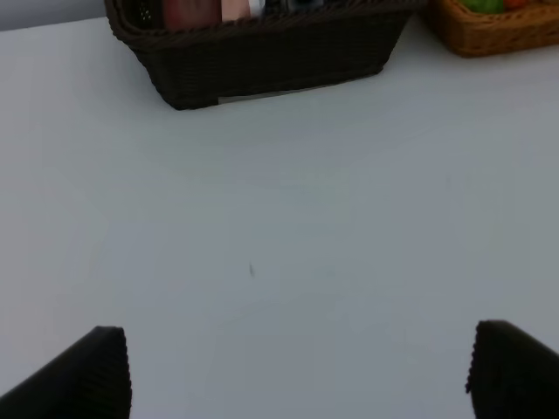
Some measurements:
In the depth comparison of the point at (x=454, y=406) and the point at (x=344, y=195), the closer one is the point at (x=454, y=406).
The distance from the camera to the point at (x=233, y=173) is 49 cm.
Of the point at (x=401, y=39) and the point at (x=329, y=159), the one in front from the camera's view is the point at (x=329, y=159).
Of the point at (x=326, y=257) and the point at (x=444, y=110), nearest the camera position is the point at (x=326, y=257).
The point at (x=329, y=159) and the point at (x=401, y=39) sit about 21 cm from each other.
